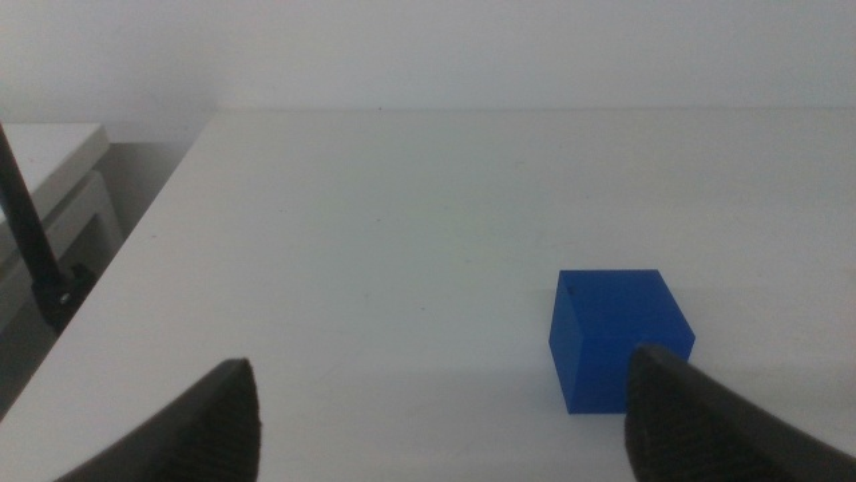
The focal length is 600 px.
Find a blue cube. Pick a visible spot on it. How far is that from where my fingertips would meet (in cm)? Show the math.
Where the fingertips would meet: pixel (447, 399), depth ≈ 11.9 cm
Blue cube: pixel (621, 339), depth ≈ 26.6 cm
Ahead = object depth - fingertip depth = 26.6 - 11.9 = 14.7 cm
Right of the fingertips ≈ 8.1 cm
Down from the fingertips ≈ 1.2 cm
Distance = √(ahead² + right² + down²) = √(14.7² + 8.1² + 1.2²) = 16.8 cm
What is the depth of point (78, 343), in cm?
33.8
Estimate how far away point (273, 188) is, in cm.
48.5
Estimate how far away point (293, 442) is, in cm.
28.1
